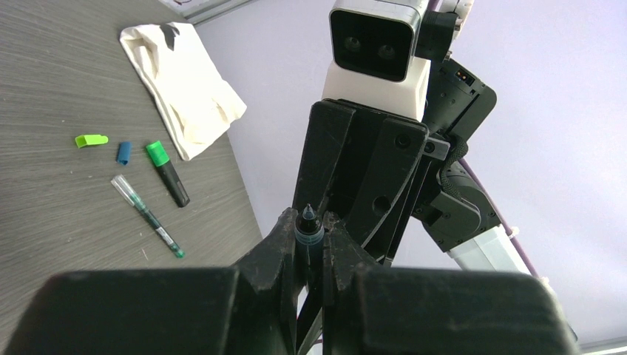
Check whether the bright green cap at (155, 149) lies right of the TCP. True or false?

False.

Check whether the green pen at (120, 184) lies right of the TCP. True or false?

False.

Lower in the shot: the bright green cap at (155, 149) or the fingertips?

The fingertips.

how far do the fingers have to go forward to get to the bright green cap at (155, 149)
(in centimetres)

24 centimetres.

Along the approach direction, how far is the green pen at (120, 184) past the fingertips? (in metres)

0.16 metres.

